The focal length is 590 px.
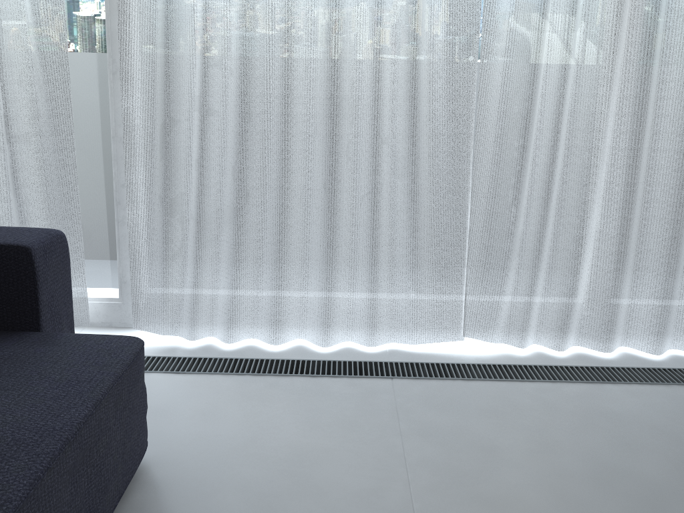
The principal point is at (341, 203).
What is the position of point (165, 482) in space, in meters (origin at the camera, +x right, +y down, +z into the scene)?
(-0.39, 0.61, 1.30)

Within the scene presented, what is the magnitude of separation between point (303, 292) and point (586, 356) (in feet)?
3.20

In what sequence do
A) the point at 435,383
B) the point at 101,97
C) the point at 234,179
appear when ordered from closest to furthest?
the point at 435,383 < the point at 234,179 < the point at 101,97

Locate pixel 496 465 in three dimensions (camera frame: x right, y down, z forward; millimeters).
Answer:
(362, 614, 1383)

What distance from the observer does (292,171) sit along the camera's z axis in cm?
189

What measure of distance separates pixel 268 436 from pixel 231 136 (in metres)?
0.91

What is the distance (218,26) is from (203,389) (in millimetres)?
1096

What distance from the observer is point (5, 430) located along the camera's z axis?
95cm

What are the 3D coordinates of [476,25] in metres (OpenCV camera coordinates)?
(0.41, -0.55, 1.81)

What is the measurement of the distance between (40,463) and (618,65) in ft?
5.91

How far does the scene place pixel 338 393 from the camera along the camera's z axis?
170cm

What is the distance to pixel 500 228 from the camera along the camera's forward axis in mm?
1920

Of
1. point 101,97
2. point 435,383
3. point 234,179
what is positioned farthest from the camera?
point 101,97

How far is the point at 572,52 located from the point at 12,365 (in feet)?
5.57

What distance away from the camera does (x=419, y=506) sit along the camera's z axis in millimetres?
1240

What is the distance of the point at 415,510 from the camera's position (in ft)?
4.03

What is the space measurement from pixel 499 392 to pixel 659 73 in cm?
112

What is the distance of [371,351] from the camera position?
1986 millimetres

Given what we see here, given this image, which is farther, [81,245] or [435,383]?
[81,245]

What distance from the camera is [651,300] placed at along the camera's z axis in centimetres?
197

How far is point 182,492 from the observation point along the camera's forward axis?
1.27m

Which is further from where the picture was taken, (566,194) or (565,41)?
(566,194)

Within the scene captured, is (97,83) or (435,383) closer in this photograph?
(435,383)
